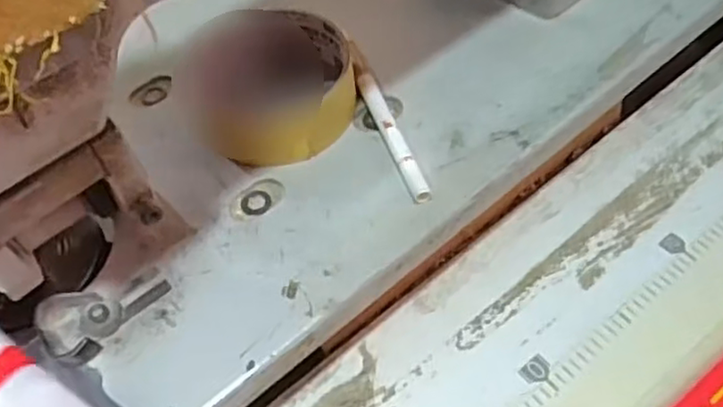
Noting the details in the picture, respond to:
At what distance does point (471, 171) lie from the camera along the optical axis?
0.316 metres

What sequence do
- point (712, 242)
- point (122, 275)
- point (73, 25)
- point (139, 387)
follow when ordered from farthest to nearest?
1. point (712, 242)
2. point (122, 275)
3. point (139, 387)
4. point (73, 25)

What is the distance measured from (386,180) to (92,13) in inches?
6.32

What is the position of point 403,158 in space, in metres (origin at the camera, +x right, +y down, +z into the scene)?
(0.020, -0.021, 0.316)

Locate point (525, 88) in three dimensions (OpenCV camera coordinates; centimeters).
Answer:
(8.2, -5.8, 34.2)

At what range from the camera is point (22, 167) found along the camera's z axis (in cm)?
22.6

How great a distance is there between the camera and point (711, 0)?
36.6cm

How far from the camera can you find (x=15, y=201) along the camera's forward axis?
0.240 m

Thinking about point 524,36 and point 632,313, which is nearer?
point 632,313

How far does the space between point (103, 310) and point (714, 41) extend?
38.7 cm

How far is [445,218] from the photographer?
304mm

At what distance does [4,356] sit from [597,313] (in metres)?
0.265

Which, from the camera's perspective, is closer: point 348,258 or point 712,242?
point 348,258

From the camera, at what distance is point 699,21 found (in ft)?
1.199

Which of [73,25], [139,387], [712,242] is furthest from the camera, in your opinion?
[712,242]

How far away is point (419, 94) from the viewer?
34.7 cm

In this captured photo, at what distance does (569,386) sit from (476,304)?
0.057 metres

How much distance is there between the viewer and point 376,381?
31.8 centimetres

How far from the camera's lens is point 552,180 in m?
0.377

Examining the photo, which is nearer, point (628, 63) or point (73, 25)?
point (73, 25)

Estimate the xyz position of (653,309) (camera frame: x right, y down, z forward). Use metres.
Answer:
(0.140, 0.051, 0.325)

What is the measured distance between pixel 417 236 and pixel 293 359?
7.5cm
